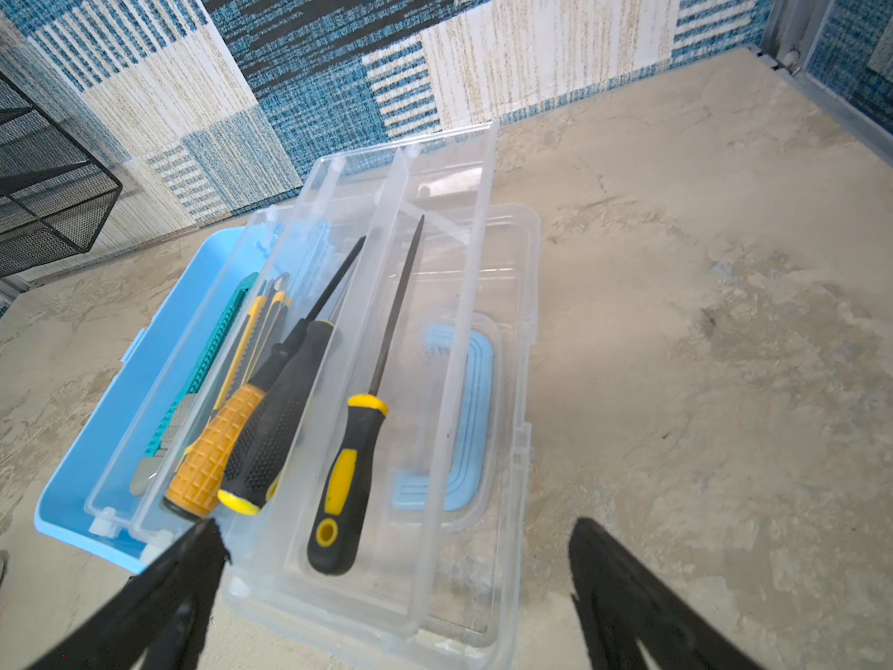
After a 180-degree roll of the camera about its lens axis, is the orange-handled screwdriver at <213, 458> pictured to the left or right of the lone screwdriver at <350, 482>? right
After turning the picture upside down, would the yellow utility knife at <249, 330> end up nearer the top edge than the lone screwdriver at <350, 482>? no
If the image is rotated 180 degrees, which side of the orange-handled screwdriver at <213, 458> does the lone screwdriver at <350, 482> end up on: right or left? left
After exchanging the two side halves of this picture, would the right half contain the black-handled screwdriver at <272, 423>? yes
To lose sight of the black-handled screwdriver at <272, 423> as quickly as possible by panning, which way should the camera go, left or right? right
First claim: the black-handled screwdriver at <272, 423> is not nearer the camera than the yellow utility knife at <249, 330>. Second claim: the yellow utility knife at <249, 330> is not nearer the camera than the black-handled screwdriver at <272, 423>. Which is accurate, the first claim or the second claim? the second claim
